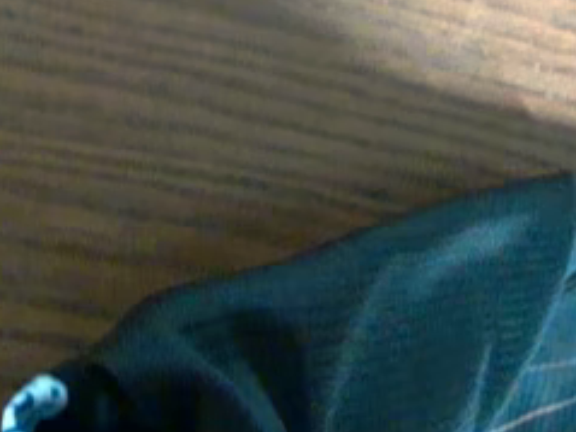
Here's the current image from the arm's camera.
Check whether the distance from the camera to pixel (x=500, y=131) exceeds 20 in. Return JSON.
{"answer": false}

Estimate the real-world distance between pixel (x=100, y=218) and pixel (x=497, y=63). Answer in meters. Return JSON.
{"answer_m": 0.105}

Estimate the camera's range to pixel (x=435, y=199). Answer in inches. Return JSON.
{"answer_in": 7.6}

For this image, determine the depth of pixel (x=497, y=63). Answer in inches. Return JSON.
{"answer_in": 7.7}

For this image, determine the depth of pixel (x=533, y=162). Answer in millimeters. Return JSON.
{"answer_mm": 202}

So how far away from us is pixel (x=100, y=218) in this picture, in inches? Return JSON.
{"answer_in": 6.6}

